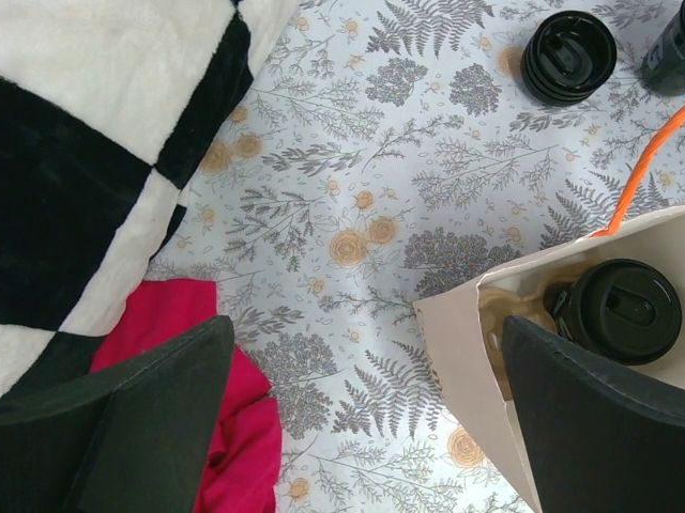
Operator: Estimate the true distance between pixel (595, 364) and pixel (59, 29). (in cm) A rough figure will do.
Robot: Around 34 cm
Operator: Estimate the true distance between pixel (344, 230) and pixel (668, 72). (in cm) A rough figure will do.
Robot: Around 38 cm
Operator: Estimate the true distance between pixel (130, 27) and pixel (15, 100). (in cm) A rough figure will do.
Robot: Around 9 cm
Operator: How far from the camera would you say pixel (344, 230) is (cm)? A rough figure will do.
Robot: Around 50 cm
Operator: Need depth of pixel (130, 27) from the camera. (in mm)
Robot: Around 323 mm
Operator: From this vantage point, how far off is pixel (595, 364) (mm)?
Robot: Around 94 mm
